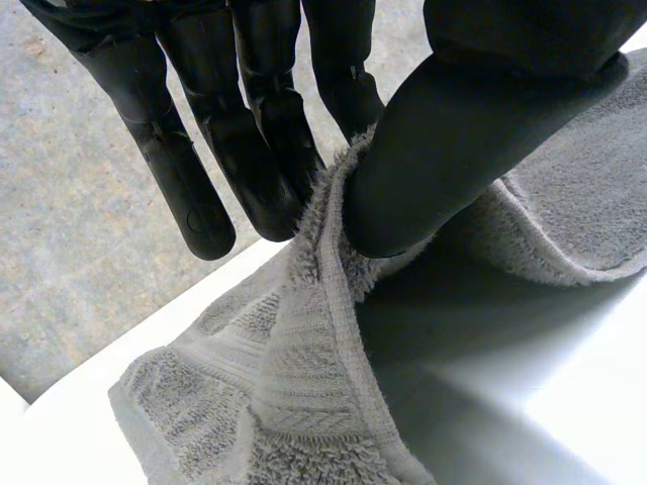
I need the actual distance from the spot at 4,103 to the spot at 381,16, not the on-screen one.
roughly 627mm
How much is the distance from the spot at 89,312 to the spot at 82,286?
About 43mm apart.
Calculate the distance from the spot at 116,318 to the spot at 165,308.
That's roughly 83mm.
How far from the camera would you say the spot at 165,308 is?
Looks like 628mm.
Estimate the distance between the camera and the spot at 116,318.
Looks like 633mm.
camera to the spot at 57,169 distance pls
The camera is 583mm from the spot at 57,169.
